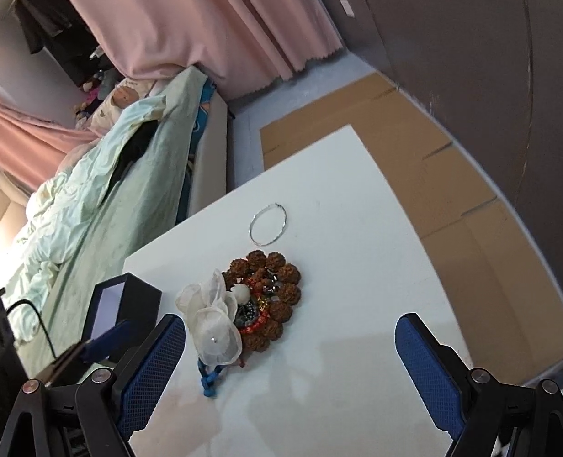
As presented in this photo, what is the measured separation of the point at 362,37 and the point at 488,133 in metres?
0.859

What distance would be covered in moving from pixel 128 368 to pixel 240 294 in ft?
0.530

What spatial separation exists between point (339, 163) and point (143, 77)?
151.9 centimetres

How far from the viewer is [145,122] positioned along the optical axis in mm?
809

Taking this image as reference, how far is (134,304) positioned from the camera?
0.996 feet

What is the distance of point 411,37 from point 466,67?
26.8cm

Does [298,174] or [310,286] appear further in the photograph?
[298,174]

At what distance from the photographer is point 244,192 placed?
0.368m

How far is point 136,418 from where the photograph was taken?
0.200ft

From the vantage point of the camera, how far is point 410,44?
2.176 ft

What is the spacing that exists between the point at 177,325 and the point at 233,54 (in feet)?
5.346

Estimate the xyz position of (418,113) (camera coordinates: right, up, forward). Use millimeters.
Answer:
(498, 428, 887)

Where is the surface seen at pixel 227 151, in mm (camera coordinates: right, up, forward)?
(-268, 384, 1356)

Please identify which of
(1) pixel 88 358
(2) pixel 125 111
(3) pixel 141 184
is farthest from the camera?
(2) pixel 125 111

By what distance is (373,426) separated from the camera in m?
0.148

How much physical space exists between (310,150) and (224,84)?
142.5 cm

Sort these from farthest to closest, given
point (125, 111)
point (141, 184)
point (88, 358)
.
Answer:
point (125, 111) → point (141, 184) → point (88, 358)

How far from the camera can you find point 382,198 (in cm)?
24.5

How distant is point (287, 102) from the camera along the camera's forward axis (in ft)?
4.673

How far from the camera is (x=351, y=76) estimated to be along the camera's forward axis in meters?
1.262

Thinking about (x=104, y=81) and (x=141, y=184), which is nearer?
(x=141, y=184)

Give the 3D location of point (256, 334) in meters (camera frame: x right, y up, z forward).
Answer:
(-0.021, -0.087, 0.220)
